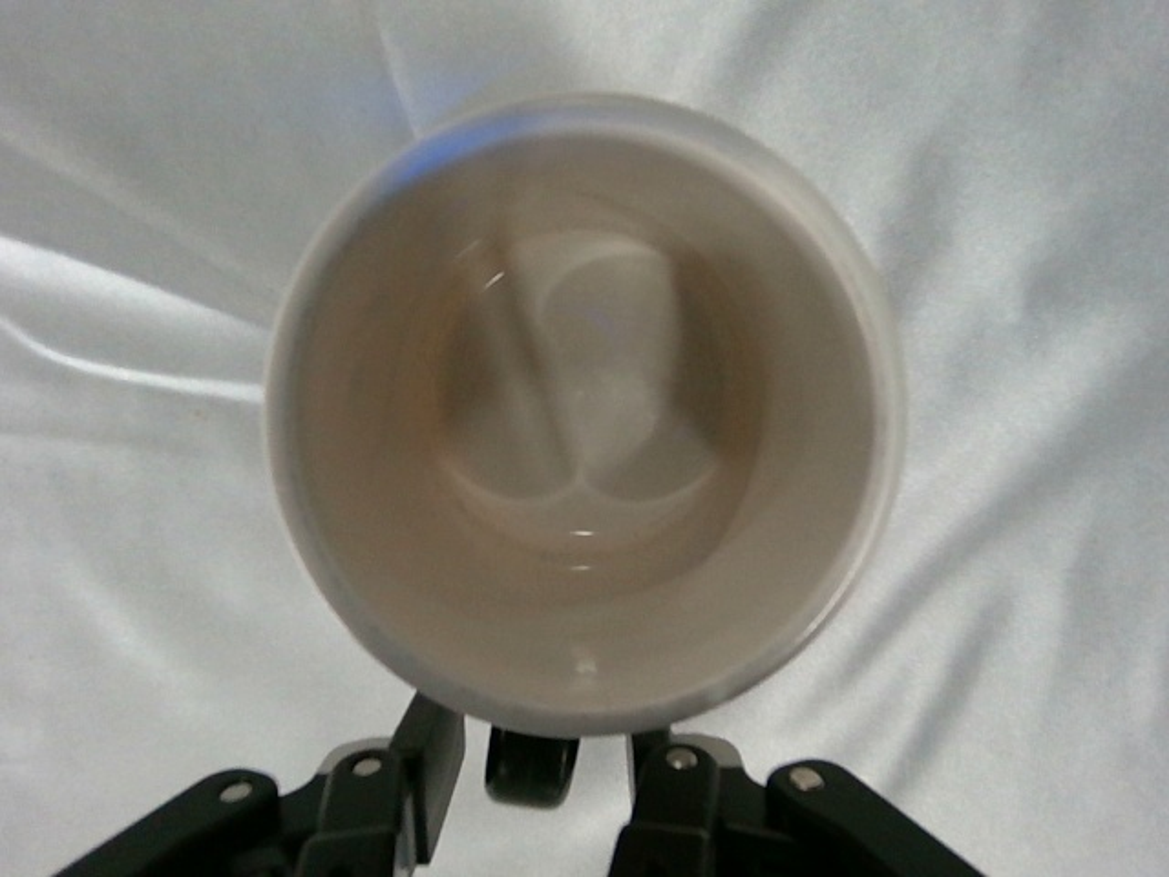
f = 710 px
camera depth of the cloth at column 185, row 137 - 7 in.
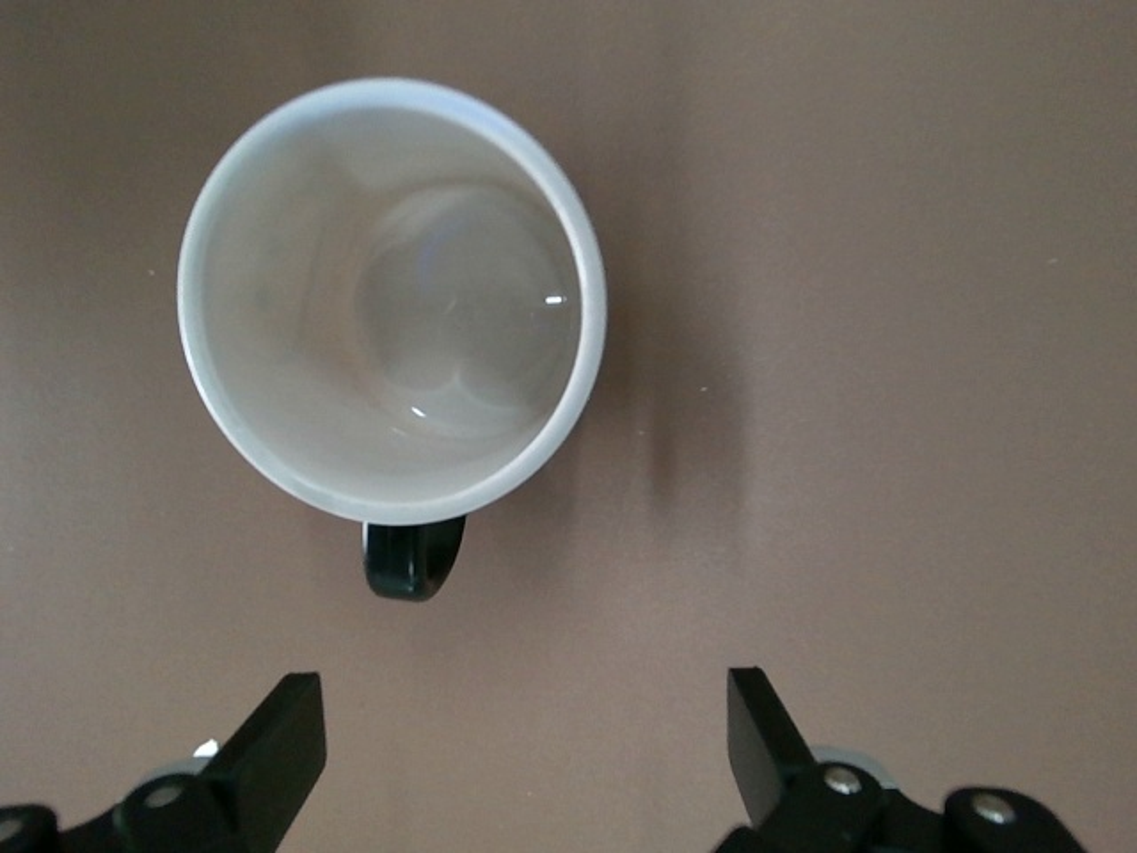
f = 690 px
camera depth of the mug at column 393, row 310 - 9 in.
